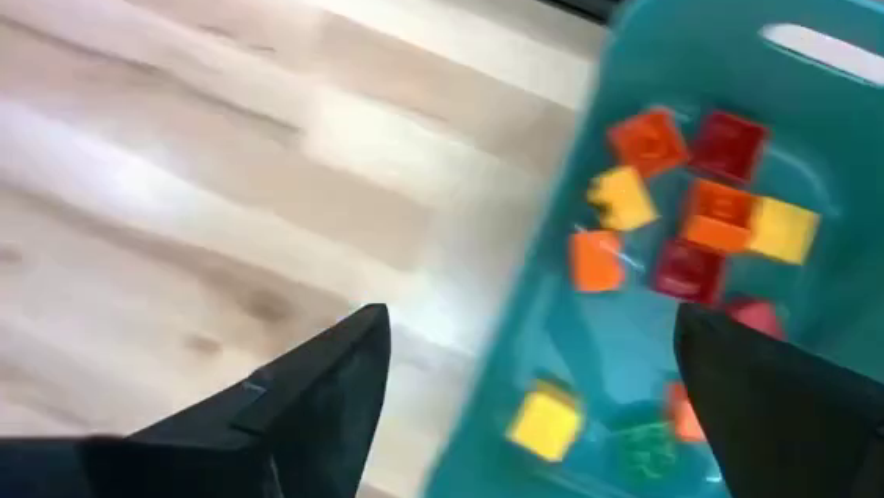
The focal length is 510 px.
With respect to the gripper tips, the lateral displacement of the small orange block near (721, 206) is 111mm right.
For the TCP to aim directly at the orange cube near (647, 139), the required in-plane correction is 73mm right and 10mm up.
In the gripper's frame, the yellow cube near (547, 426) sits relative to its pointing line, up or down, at 136mm down.
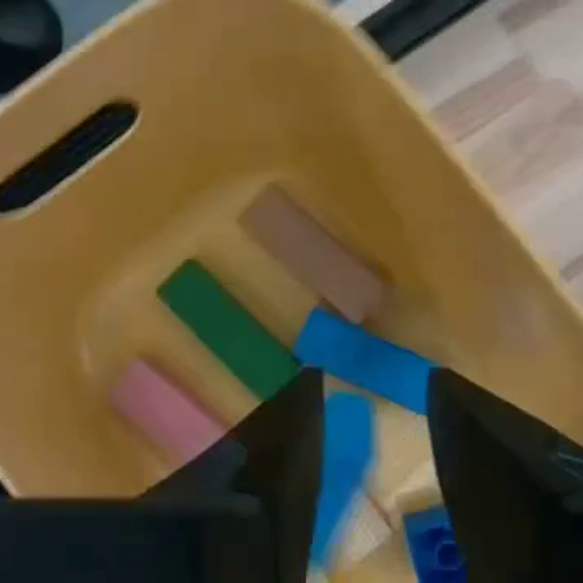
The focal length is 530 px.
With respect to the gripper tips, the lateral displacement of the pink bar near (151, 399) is 96mm left.
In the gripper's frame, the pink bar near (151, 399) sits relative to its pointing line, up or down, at 77mm down.
